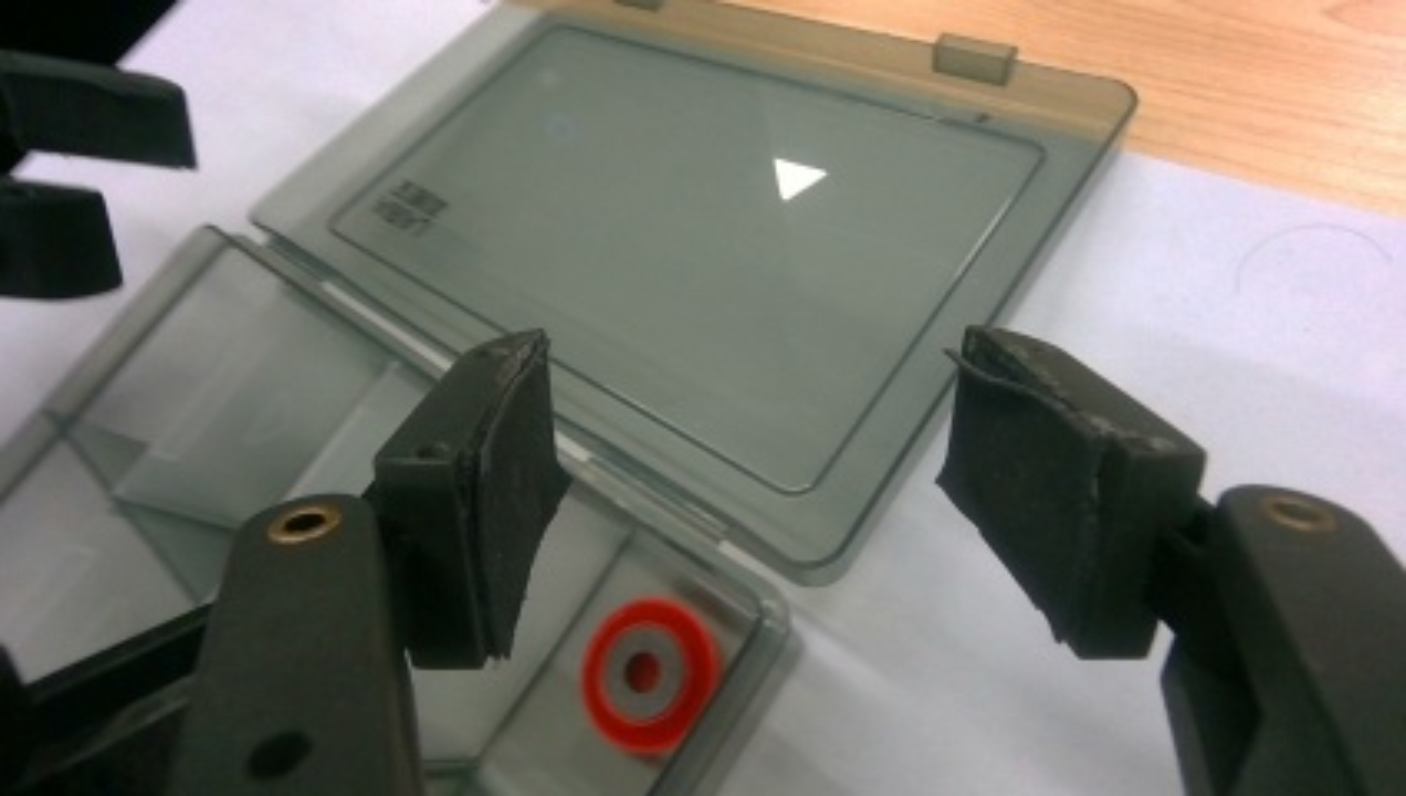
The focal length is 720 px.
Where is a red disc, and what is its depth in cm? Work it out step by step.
Position in the image: (651, 668)
Endpoints: (606, 734), (689, 610)
Size in pixels = sqrt((689 - 606)**2 + (734 - 610)**2) = 149 px
True size ~ 2.9 cm
Distance = focal length * true size / size in pixels = 720 * 2.9 / 149 = 14.0 cm
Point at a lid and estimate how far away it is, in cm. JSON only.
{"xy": [747, 194], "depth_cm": 19.6}
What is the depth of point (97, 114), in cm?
19.0
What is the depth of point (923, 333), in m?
0.163
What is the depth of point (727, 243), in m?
0.192
